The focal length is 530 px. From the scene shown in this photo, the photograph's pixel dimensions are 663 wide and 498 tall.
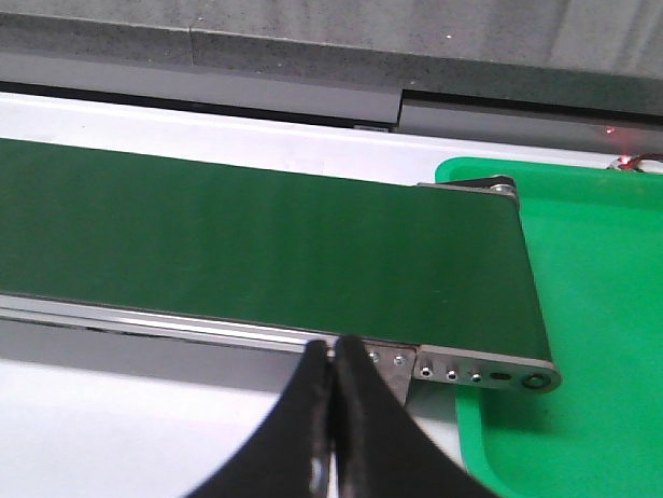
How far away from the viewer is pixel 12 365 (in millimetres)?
357

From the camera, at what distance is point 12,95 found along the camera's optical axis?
1.946ft

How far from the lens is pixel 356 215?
0.383m

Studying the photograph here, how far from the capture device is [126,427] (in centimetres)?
33.2

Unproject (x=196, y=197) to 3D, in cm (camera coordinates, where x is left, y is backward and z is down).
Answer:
(9.8, -38.5, -3.7)

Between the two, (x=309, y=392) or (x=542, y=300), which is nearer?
(x=309, y=392)

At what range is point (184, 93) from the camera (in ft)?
1.916

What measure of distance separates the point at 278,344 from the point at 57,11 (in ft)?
1.481

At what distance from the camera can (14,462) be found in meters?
0.312

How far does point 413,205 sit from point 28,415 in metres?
0.289

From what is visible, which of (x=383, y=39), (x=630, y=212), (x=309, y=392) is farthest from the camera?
(x=383, y=39)

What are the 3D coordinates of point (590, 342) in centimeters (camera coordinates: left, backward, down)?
(-19.1, -39.7, 6.9)

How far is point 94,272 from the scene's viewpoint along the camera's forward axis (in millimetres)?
329

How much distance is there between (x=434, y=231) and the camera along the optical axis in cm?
37.5

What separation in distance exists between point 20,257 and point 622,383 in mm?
406

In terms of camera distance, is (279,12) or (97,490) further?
(279,12)

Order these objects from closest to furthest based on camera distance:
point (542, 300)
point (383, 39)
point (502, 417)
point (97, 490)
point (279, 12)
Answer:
point (97, 490) → point (502, 417) → point (542, 300) → point (383, 39) → point (279, 12)

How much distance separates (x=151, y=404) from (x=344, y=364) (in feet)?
0.929

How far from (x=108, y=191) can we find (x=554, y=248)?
0.369 m

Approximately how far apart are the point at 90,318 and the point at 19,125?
0.348m

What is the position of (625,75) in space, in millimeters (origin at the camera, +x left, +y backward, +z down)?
(-284, -511, -167)

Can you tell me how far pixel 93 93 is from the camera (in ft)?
1.958
